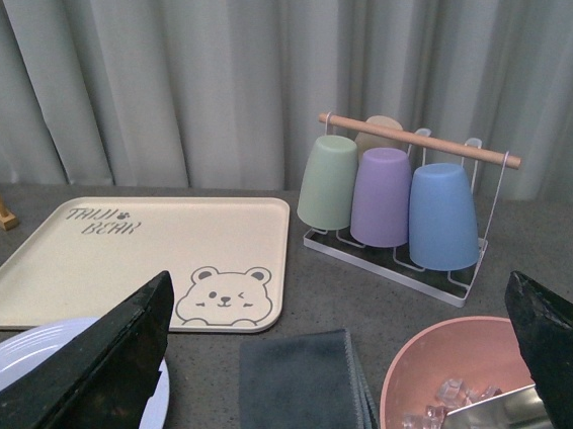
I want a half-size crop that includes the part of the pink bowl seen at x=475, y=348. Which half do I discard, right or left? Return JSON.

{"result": "left"}

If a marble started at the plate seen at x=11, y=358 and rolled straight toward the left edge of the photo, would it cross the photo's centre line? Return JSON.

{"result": "no"}

